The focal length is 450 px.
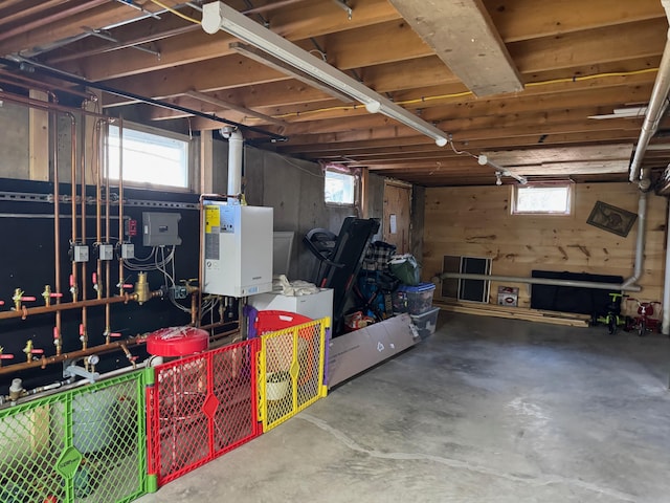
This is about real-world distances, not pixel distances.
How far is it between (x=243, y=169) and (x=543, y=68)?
9.44 feet

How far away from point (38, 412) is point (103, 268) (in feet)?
3.21

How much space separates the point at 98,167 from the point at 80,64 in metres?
0.64

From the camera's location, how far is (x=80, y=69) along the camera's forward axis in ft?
8.95

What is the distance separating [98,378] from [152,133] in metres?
1.89

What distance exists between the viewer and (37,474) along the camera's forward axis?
237 cm

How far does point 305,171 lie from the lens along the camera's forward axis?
17.9ft

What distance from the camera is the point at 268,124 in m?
3.87

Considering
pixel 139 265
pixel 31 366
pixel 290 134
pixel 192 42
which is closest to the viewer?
pixel 192 42

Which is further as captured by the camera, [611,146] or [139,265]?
[611,146]

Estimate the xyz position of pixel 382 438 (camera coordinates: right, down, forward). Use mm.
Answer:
(337, 1323, 3184)

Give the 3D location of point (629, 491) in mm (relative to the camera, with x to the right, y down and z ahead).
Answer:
(1715, 1398, 2617)

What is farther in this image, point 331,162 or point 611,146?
point 331,162

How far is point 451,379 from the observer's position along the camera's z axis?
445cm

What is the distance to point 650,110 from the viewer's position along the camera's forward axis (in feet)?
8.18

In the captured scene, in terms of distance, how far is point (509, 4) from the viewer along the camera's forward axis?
194 centimetres

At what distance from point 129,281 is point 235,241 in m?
0.83

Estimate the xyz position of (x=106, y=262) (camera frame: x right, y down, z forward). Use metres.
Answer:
(-1.61, 0.08, 3.17)

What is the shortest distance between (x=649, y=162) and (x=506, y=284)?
10.5 feet

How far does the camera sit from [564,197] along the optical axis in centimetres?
758

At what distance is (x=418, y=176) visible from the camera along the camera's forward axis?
7270 mm

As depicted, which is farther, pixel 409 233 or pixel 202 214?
pixel 409 233

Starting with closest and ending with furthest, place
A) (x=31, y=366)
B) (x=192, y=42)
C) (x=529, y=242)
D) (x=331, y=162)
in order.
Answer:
(x=192, y=42), (x=31, y=366), (x=331, y=162), (x=529, y=242)
